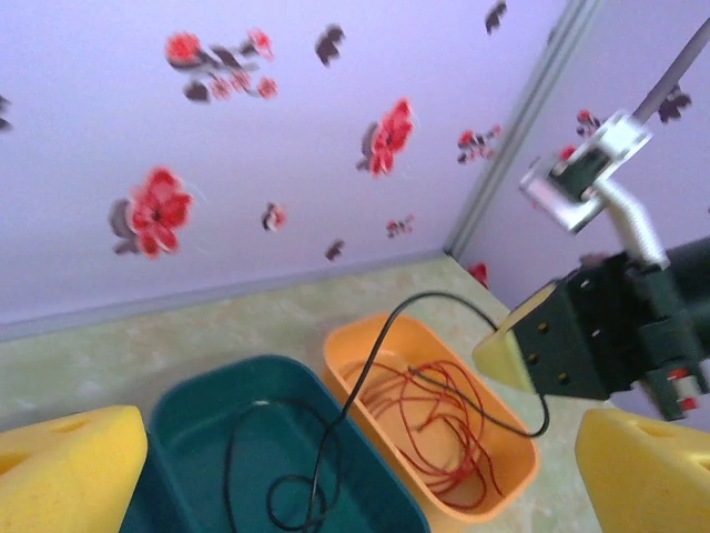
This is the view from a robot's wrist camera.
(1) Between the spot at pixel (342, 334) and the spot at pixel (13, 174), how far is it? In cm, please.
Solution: 36
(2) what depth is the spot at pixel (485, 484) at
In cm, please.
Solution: 47
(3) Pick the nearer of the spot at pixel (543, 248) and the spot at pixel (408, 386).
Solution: spot at pixel (408, 386)
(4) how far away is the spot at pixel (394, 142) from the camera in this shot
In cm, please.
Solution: 65
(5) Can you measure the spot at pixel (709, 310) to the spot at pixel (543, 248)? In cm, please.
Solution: 63
